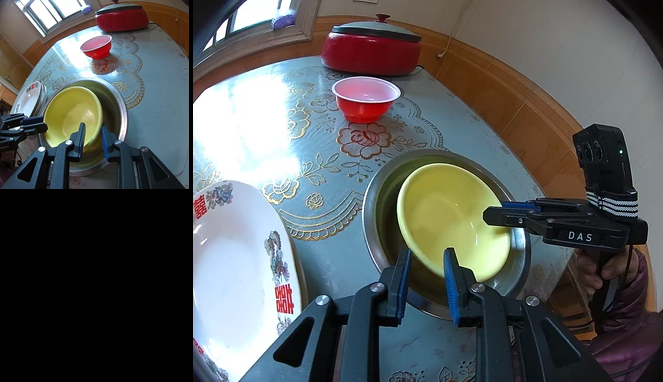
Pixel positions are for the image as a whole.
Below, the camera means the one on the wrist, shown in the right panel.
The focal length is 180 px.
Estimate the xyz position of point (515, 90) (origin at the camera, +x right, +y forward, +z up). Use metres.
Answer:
(0.566, 0.872, 0.726)

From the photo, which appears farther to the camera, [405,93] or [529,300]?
[405,93]

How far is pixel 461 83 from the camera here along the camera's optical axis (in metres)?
1.16

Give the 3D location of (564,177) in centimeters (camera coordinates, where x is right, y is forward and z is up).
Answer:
(78.9, 80.6, 16.2)

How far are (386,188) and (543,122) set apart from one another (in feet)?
3.54

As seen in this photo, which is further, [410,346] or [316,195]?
[316,195]

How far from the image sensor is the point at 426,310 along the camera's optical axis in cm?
11.0

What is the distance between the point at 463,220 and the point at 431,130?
23.1 centimetres

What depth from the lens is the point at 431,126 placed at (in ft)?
1.12

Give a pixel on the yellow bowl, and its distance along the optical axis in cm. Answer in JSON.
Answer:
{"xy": [452, 217], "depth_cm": 17.0}

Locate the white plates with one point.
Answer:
(231,259)

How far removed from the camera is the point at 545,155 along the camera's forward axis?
0.87 meters

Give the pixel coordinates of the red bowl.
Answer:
(365, 98)

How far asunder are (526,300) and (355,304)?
0.07 meters

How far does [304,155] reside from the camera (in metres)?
0.20

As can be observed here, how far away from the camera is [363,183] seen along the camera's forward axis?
216 mm

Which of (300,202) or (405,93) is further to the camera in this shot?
(405,93)

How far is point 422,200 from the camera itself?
0.16 m

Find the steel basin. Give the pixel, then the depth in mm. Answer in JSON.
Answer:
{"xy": [380, 187], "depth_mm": 149}

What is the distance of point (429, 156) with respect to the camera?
0.18 m

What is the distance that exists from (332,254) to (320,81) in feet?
1.44
